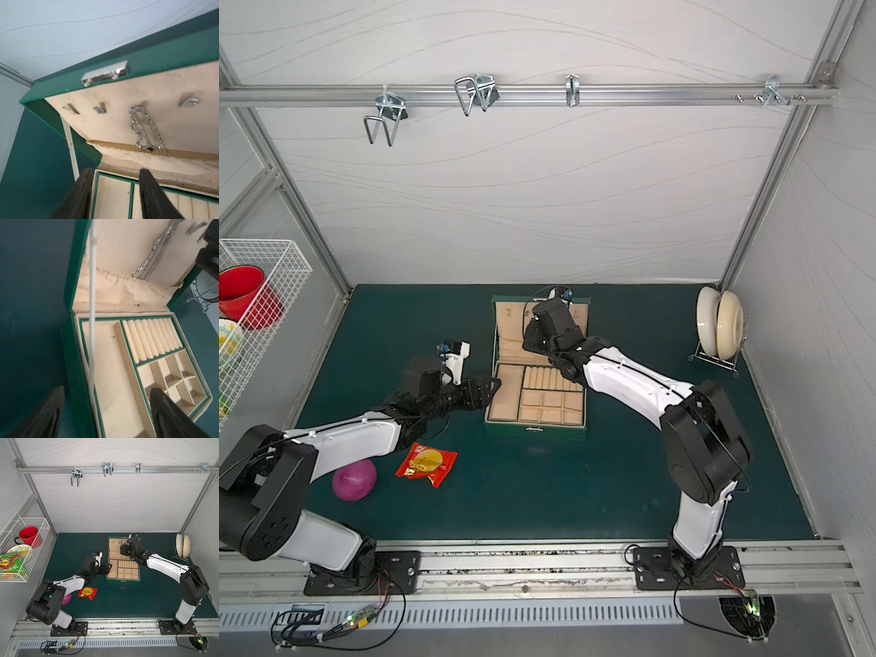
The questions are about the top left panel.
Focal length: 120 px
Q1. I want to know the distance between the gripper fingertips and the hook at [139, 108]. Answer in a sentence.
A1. The gap from the gripper tips to the hook at [139, 108] is around 0.06 metres.

